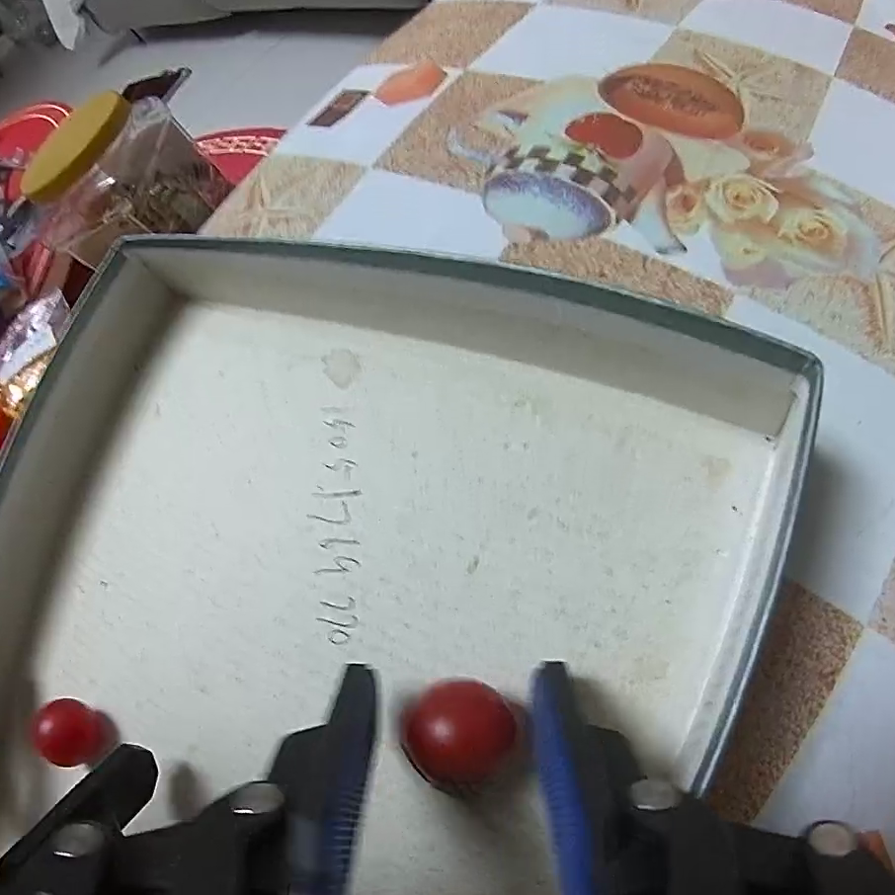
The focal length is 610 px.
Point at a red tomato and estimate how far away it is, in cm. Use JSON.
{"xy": [457, 731], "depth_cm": 11.3}
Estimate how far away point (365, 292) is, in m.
0.154
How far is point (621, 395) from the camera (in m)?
0.142
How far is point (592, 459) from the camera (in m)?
0.140
